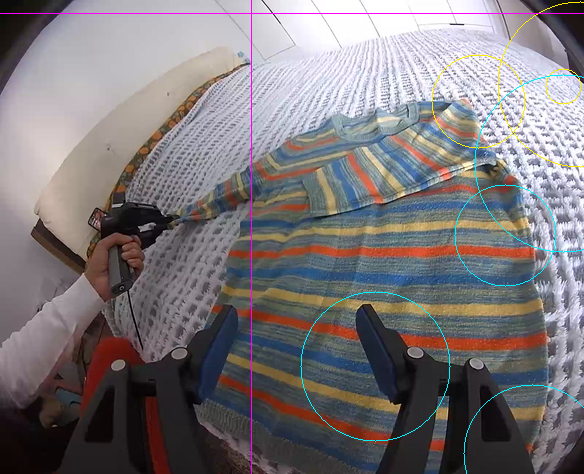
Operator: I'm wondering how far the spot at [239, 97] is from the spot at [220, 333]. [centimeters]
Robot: About 108.2 cm.
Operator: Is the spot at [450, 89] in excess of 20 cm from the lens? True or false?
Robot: true
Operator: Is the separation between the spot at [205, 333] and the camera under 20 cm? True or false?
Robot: true
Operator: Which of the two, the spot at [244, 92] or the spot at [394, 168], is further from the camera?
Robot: The spot at [244, 92] is the farther one.
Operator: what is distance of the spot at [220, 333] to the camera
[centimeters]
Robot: About 9.0 cm from the camera.
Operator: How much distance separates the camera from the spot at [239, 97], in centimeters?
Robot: About 84.3 cm.
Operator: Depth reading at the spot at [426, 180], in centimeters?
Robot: About 21.5 cm.
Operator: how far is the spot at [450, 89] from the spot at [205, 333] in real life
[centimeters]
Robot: Estimated: 55.6 cm.
